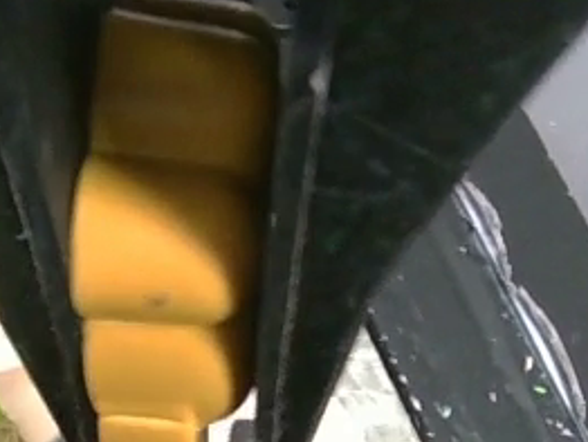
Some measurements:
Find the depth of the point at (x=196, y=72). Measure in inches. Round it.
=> about 3 in
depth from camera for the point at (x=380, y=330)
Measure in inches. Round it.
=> about 14 in
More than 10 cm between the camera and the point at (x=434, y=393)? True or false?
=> true
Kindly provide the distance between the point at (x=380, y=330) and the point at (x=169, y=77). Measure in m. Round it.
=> about 0.28 m
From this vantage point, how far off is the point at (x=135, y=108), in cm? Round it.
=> about 8 cm
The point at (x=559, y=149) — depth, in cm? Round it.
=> about 41 cm
